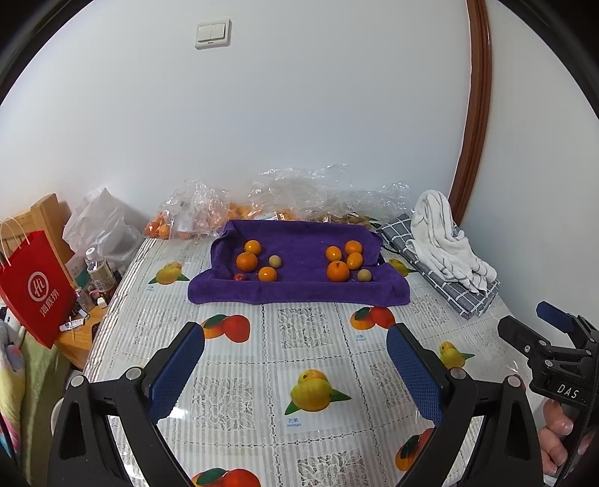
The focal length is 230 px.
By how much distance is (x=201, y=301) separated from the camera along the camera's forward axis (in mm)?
363

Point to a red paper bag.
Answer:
[33,285]

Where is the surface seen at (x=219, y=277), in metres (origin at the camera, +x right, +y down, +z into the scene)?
(-0.130, 0.029, 0.375)

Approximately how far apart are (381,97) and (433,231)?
0.378 m

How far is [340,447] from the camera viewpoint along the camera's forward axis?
7.94 inches

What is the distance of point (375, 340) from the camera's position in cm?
33.5

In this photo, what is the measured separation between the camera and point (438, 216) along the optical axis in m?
0.459

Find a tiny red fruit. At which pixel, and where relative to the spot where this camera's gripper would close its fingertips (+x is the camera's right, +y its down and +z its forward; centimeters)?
(239,276), offset (-9.9, -0.7, 26.4)

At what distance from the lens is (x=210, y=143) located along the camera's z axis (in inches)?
20.11

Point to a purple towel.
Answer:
[300,289]

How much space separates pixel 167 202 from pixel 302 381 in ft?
1.595

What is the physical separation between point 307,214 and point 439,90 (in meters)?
0.573

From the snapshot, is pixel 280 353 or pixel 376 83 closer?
pixel 280 353

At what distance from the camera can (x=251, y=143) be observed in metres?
0.528

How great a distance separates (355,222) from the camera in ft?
1.907

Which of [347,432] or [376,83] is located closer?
[347,432]

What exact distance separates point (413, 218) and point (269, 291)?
435mm

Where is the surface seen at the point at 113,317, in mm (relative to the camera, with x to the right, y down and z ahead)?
(-327, 103, 308)

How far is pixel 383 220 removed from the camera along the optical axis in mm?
592

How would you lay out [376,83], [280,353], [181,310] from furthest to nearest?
[376,83], [181,310], [280,353]
